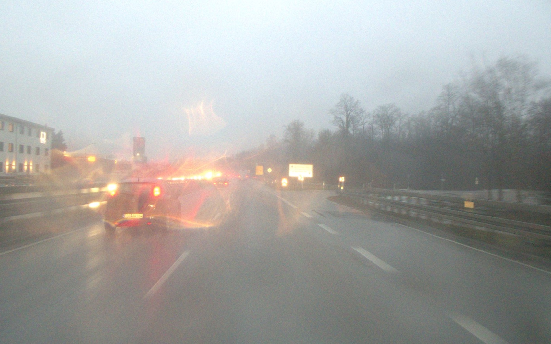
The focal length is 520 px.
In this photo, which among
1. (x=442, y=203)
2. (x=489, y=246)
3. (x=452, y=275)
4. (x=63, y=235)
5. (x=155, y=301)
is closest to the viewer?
(x=155, y=301)

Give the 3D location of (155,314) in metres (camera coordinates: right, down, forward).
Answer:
(-1.33, 1.51, 5.81)

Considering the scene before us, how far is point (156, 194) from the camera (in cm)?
1260

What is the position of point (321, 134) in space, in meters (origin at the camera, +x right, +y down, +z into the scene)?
(5.80, -4.62, 66.81)

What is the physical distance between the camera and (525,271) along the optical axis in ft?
31.9

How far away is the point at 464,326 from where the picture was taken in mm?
5660

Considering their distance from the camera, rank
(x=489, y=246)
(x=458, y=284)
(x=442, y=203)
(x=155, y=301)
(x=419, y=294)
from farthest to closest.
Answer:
1. (x=442, y=203)
2. (x=489, y=246)
3. (x=458, y=284)
4. (x=419, y=294)
5. (x=155, y=301)

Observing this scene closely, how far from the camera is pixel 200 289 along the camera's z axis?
7213mm

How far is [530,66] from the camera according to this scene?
37594 mm

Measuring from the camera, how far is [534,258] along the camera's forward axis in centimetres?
1163

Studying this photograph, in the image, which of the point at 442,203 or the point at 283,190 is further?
the point at 283,190

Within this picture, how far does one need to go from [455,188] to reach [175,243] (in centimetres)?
858

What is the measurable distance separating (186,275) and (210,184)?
161 ft

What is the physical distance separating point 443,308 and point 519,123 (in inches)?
1376

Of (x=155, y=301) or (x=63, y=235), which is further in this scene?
(x=63, y=235)

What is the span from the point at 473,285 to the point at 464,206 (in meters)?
8.22

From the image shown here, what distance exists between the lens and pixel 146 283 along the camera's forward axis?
295 inches

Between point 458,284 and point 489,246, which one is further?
point 489,246

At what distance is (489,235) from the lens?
1522cm

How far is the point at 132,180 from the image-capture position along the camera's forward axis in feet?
40.8

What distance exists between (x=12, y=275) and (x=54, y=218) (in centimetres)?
879

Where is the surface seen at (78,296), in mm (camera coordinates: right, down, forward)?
(-2574, 1549, 6791)

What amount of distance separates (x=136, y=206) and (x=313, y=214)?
55259 mm
